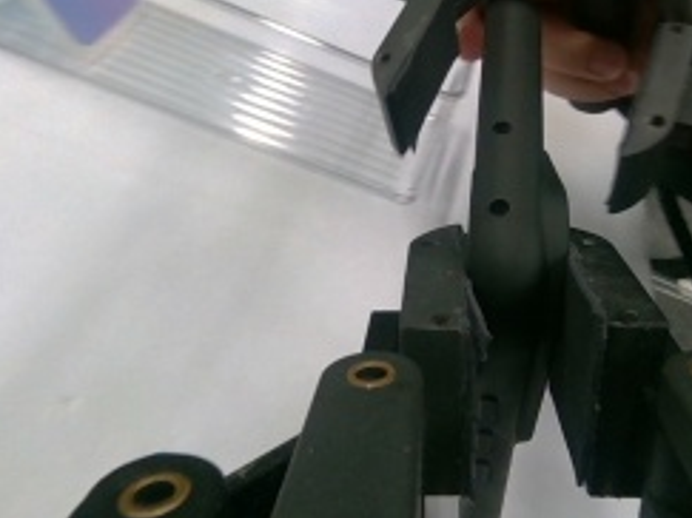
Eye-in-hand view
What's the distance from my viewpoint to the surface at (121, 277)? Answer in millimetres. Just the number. 272
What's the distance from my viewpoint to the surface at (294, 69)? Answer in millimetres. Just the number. 397
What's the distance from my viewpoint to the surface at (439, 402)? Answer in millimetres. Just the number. 76
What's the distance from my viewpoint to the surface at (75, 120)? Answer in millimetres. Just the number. 326
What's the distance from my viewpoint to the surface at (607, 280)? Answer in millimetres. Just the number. 82
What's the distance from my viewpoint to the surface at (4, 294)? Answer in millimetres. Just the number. 257
